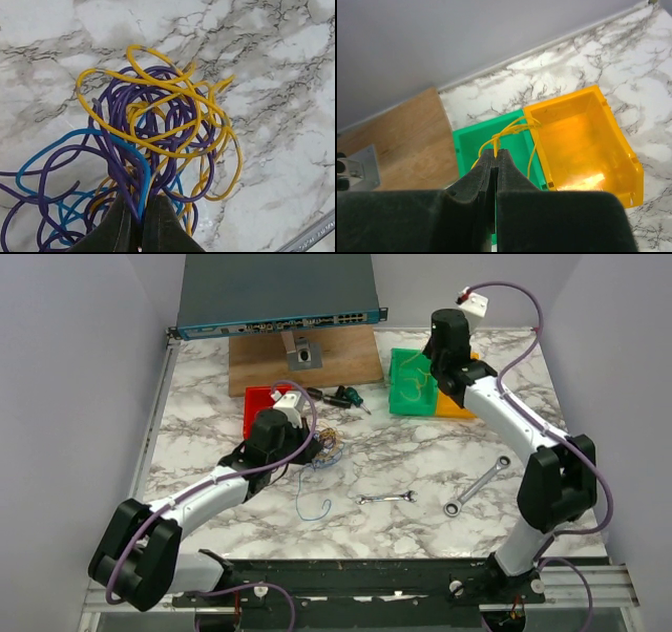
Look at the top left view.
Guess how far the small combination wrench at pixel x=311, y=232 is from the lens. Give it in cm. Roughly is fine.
30 cm or so.
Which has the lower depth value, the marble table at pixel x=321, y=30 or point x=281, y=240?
Point x=281, y=240, by the look of it.
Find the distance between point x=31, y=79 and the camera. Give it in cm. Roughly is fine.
Maybe 23 cm.
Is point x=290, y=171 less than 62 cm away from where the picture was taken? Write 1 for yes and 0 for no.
1
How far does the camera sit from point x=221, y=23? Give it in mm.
Around 298 mm.
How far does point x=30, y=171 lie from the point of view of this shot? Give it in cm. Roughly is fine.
It's about 22 cm away.
